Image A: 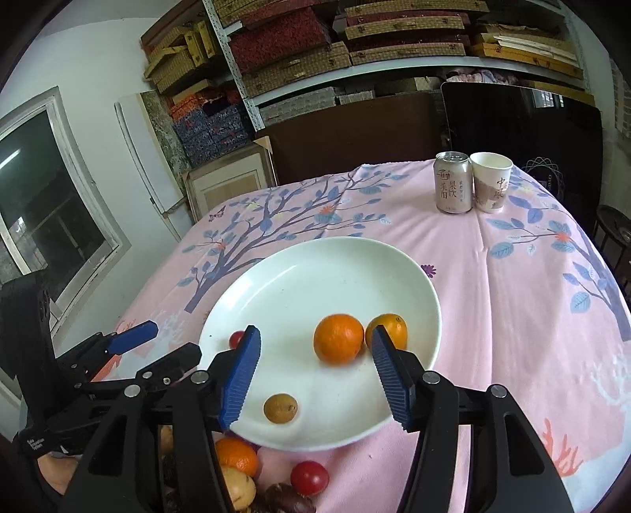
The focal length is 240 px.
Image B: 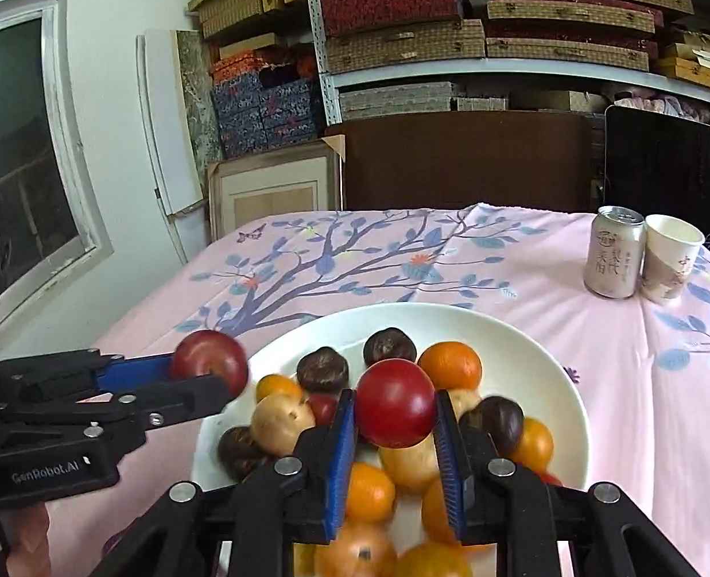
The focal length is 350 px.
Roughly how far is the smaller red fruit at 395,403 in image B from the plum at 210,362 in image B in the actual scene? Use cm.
about 9.0 centimetres
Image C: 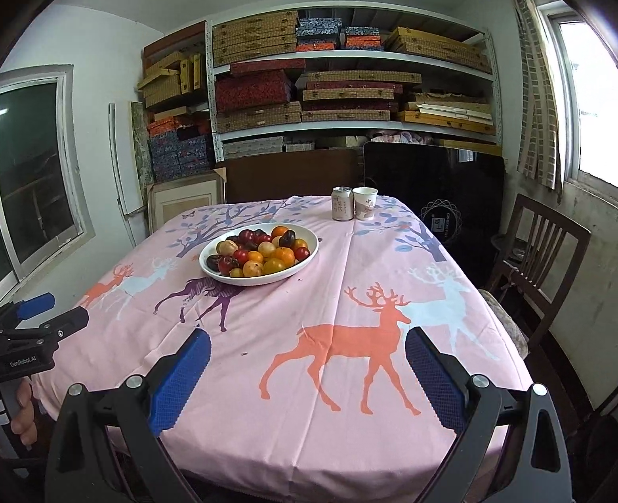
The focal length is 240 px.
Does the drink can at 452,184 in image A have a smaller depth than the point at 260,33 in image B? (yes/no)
yes
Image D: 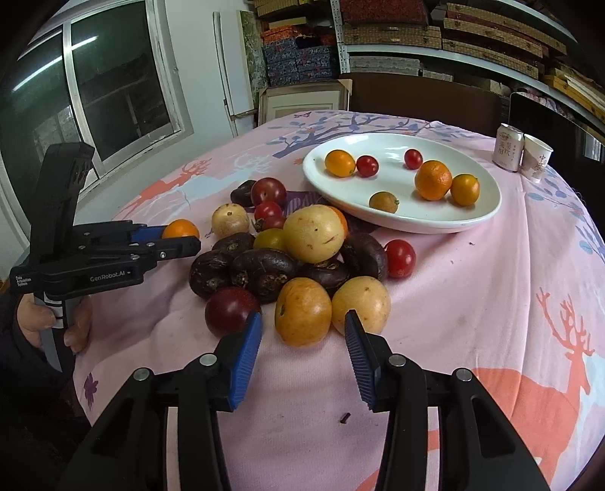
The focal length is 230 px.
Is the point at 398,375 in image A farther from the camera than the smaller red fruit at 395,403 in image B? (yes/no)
no
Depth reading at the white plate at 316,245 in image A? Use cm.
about 32.5 centimetres
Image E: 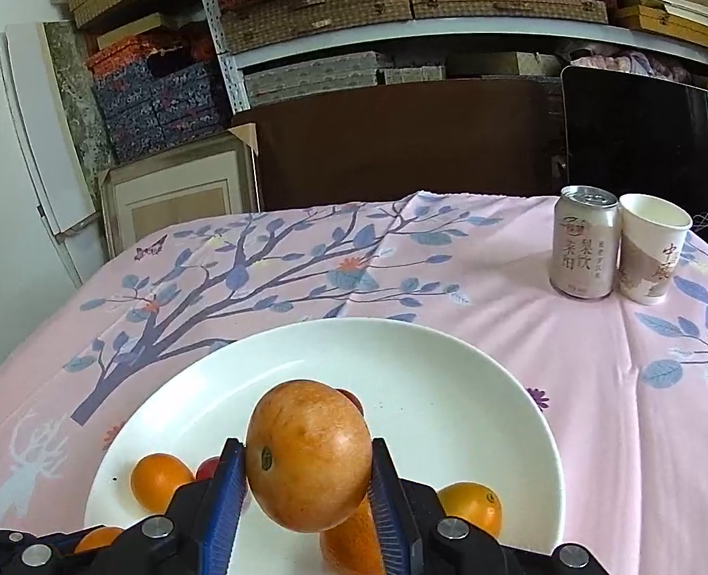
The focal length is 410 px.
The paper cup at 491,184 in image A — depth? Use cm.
about 27.5 centimetres
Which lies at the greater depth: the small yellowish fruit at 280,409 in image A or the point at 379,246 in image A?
the point at 379,246 in image A
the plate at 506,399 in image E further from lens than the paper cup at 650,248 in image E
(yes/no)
no
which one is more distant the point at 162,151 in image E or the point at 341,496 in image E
the point at 162,151 in image E
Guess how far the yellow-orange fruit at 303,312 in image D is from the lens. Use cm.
about 12.7 centimetres
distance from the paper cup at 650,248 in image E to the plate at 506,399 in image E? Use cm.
about 20.7 centimetres
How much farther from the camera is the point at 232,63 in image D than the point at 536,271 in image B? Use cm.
68.6 centimetres
